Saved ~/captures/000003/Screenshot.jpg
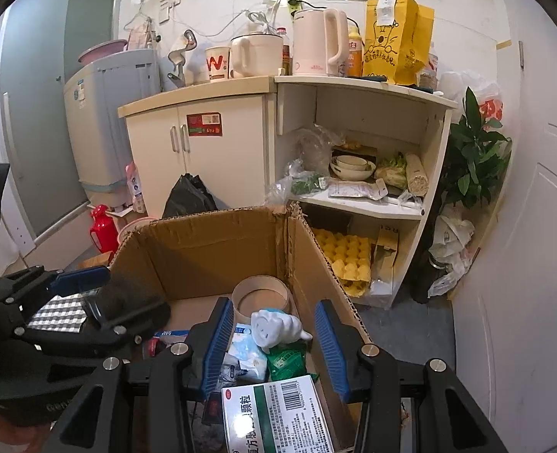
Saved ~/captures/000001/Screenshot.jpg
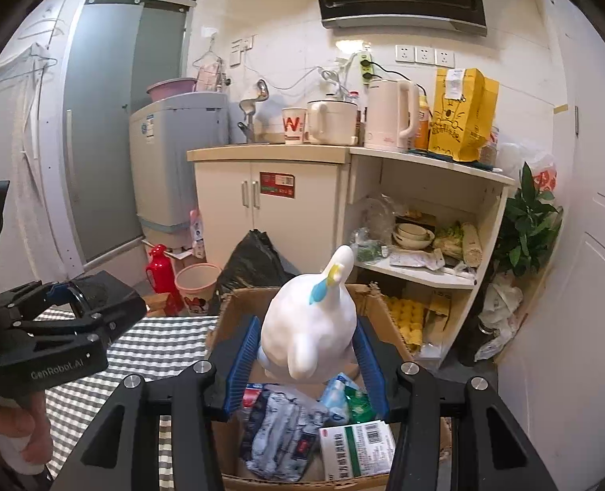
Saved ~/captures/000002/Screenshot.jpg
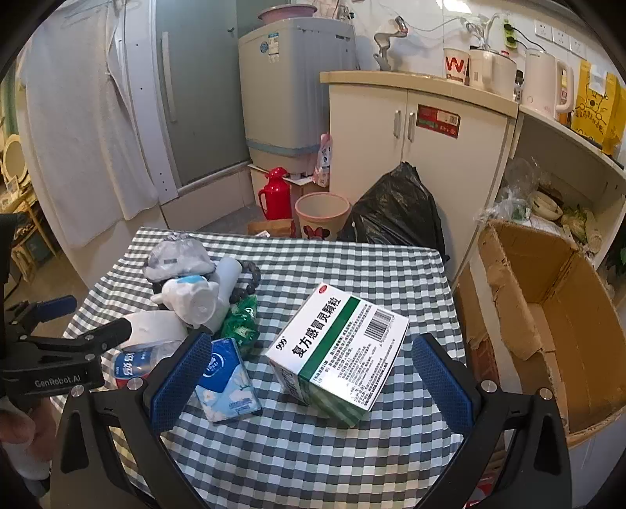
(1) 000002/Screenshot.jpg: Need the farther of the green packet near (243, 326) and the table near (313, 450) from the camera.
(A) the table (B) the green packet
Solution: (B) the green packet
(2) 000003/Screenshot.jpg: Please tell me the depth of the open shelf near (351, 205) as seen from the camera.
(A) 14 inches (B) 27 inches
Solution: (B) 27 inches
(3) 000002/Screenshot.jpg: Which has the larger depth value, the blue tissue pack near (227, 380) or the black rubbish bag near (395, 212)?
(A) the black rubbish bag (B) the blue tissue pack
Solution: (A) the black rubbish bag
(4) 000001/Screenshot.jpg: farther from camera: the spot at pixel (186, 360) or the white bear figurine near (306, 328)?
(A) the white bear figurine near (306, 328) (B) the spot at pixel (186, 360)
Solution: (B) the spot at pixel (186, 360)
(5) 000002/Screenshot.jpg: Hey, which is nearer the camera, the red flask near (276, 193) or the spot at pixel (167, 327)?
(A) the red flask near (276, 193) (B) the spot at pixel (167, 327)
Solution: (B) the spot at pixel (167, 327)
